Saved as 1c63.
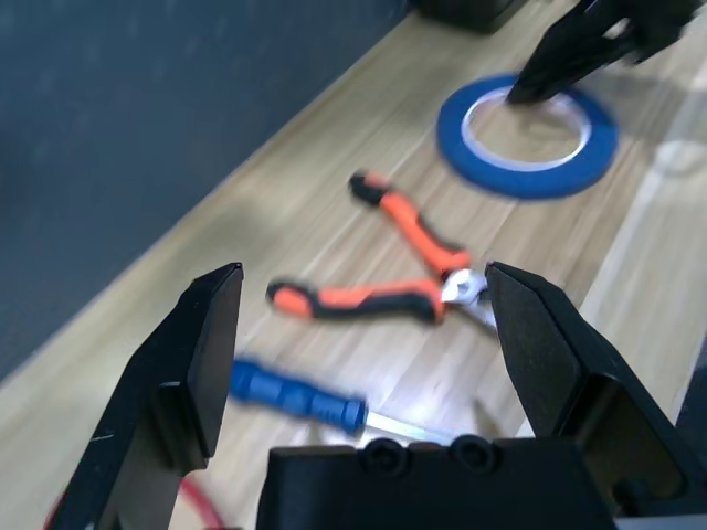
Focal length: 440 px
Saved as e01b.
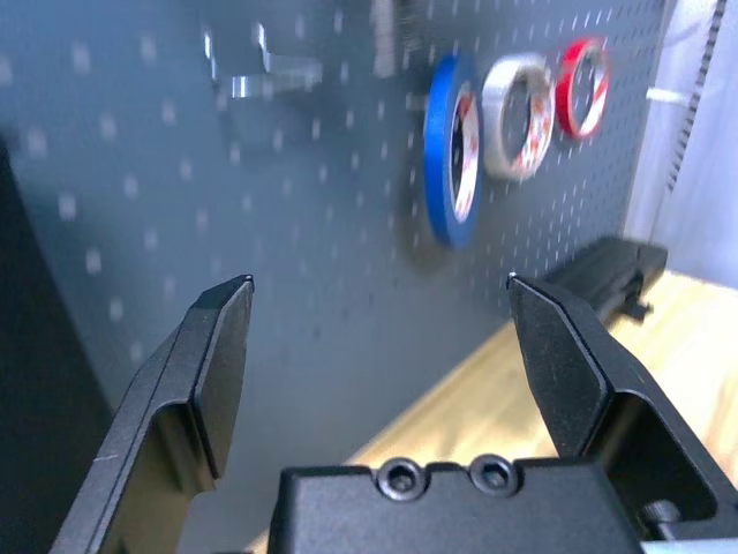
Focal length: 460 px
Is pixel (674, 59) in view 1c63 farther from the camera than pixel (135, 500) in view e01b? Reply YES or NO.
YES

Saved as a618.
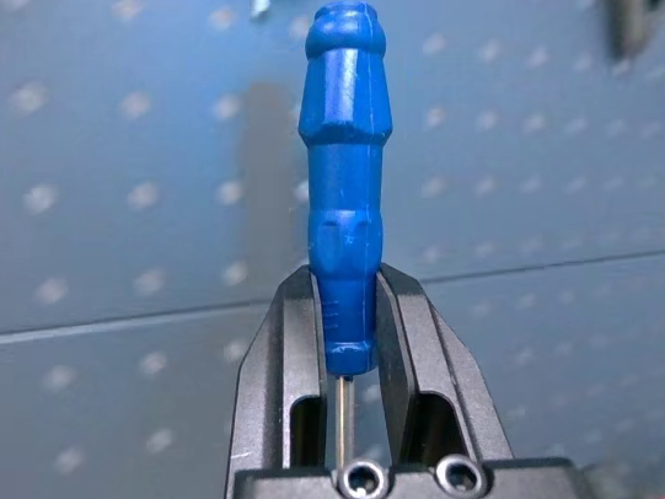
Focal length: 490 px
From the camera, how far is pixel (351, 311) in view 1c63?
25.6cm

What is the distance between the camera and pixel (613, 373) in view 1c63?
7.8cm

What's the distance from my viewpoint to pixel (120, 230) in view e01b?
17.4cm

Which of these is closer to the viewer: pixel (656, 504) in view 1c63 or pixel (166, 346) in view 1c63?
pixel (656, 504) in view 1c63

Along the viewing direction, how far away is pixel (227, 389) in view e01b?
9.3cm

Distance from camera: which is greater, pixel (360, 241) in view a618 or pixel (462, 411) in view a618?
pixel (360, 241) in view a618

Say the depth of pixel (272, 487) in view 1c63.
5.6cm

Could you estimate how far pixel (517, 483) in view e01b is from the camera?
6.0cm

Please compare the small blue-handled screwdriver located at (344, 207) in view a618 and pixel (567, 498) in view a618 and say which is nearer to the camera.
pixel (567, 498) in view a618

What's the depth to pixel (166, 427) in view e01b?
7.3cm

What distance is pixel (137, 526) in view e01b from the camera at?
6.3cm

